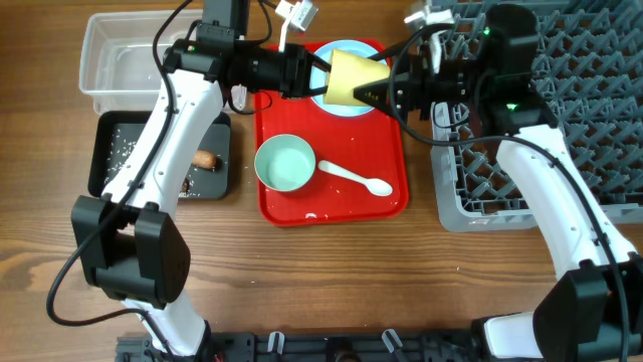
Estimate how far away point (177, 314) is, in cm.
58.5
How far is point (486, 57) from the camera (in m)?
0.559
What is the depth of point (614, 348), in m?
0.438
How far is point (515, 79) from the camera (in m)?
0.556
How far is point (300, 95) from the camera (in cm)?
63.5
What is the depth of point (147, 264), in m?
0.451
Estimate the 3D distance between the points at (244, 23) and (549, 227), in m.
0.447
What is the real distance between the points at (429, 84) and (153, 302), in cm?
40.8
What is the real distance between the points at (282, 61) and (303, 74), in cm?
5.0
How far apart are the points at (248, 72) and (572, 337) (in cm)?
48.2
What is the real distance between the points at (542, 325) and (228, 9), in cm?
51.2
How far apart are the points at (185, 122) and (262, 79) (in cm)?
16.5
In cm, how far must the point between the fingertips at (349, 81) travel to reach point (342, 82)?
1.2
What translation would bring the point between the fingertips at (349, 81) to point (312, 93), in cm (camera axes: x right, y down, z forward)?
-5.2, 2.0, -2.0
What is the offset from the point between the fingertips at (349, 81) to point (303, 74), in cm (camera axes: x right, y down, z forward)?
-6.4, -0.5, -2.1
